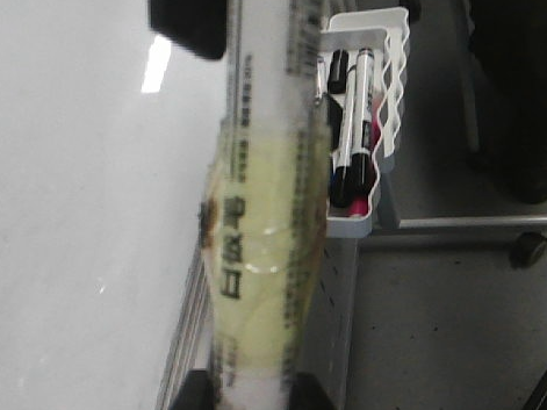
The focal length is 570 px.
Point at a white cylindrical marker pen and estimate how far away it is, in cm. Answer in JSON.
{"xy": [264, 217], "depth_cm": 8.8}
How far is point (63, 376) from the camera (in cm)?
21.7
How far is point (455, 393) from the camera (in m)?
1.000
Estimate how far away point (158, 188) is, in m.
0.261
